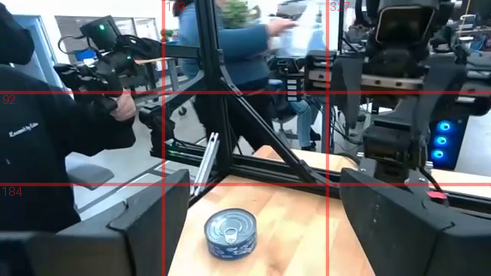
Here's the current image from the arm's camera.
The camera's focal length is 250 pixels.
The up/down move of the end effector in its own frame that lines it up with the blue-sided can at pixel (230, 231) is twenty-two centimetres down.
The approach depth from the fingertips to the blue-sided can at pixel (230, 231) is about twenty-two centimetres.
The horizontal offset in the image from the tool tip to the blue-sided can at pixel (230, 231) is three centimetres to the left.
